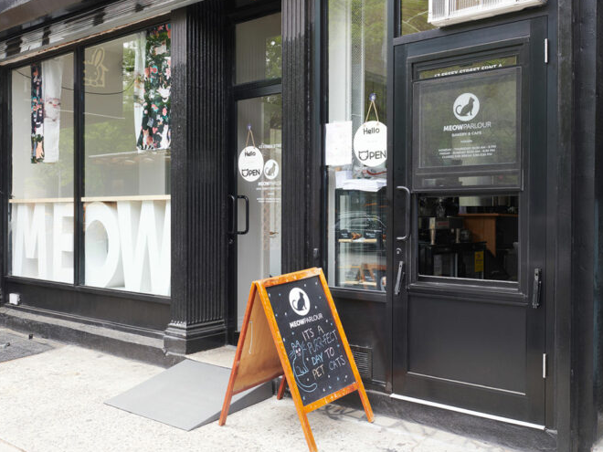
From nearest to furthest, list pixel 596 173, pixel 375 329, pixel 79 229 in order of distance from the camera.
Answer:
pixel 596 173 < pixel 375 329 < pixel 79 229

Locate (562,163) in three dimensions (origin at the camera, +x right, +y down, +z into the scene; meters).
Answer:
(1.52, -0.36, 3.34)

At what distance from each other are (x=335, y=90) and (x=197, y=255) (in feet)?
6.87

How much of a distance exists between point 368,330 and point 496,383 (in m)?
1.00

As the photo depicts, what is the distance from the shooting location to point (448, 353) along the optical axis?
386cm

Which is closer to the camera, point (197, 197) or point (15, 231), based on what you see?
point (197, 197)

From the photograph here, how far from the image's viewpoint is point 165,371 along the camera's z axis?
16.2ft

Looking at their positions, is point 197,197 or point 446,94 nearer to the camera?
point 446,94

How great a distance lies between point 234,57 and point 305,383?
3.47 m

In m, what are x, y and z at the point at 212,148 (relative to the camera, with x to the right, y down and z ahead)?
(-0.89, -0.77, 5.53)

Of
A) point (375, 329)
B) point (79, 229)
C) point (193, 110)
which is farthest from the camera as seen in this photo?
point (79, 229)

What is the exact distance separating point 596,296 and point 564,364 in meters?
0.47

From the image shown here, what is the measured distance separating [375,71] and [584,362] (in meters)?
2.46

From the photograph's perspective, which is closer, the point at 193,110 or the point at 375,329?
the point at 375,329

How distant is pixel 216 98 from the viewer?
18.3 ft

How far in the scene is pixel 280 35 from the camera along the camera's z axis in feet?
18.2

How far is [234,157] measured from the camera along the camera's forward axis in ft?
18.8

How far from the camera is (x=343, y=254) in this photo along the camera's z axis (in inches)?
178

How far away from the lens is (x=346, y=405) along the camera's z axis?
433 centimetres

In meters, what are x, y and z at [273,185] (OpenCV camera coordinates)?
(-0.28, -0.40, 5.56)

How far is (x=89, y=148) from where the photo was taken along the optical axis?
21.5 feet

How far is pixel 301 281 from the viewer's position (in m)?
4.04

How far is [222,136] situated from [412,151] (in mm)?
2323
